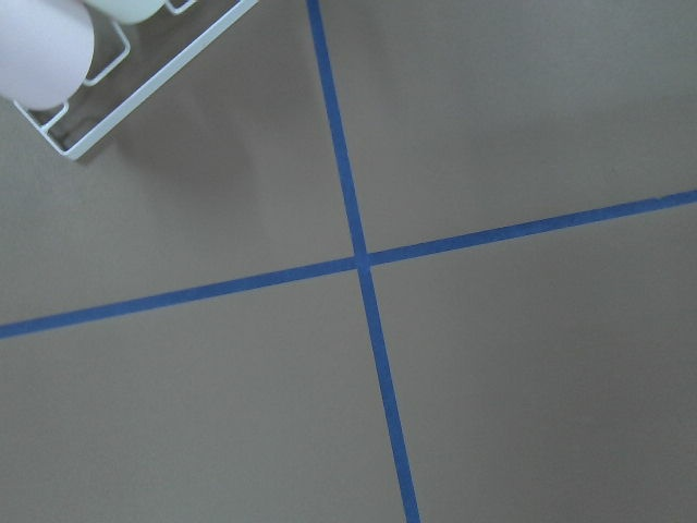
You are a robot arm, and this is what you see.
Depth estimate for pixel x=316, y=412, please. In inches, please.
14.8 in
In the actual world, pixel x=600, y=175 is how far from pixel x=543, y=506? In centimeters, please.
25.2 cm
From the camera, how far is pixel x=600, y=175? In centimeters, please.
39.3 cm
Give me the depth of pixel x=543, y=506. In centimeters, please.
36.9 cm
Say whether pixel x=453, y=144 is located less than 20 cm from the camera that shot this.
nope
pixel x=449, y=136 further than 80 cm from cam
nope
